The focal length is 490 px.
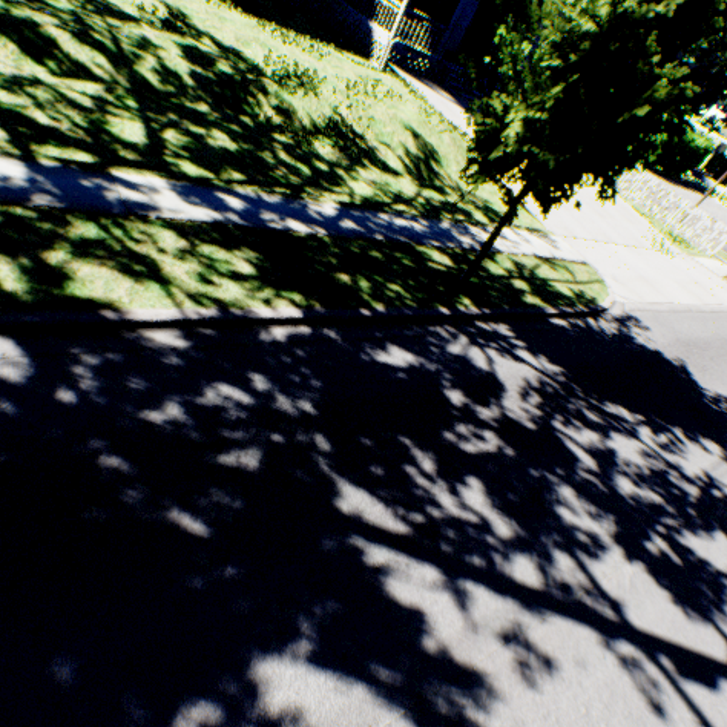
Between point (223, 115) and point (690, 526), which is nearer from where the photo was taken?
point (690, 526)

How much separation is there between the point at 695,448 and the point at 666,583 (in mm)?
3897

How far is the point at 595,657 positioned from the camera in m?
4.69

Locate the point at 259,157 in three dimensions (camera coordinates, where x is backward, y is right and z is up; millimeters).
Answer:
(-10163, -2138, 4130)

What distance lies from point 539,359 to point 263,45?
11.6 meters

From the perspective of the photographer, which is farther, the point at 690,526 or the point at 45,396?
the point at 690,526

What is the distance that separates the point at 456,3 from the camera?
2555 centimetres

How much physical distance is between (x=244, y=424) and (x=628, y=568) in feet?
15.6

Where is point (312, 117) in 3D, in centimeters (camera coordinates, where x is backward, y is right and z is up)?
(-1254, -132, 600)

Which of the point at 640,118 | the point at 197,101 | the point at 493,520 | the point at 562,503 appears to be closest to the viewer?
the point at 493,520

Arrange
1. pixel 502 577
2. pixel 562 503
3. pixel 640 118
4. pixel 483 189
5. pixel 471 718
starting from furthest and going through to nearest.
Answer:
pixel 483 189
pixel 640 118
pixel 562 503
pixel 502 577
pixel 471 718

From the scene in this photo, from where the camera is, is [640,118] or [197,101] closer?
[640,118]

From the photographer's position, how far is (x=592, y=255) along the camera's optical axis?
1541cm

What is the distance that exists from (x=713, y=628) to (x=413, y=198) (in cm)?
1012

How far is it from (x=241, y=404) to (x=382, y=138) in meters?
10.8

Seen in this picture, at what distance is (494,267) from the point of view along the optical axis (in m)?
11.0

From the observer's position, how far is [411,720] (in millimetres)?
3510

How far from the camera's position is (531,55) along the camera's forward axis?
6.30m

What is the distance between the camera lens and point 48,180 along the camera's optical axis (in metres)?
6.36

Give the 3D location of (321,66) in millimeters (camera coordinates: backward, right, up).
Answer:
(-14996, -1306, 8572)

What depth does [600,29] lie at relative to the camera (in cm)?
625

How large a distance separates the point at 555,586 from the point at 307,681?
9.78 feet

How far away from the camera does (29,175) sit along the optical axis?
626cm
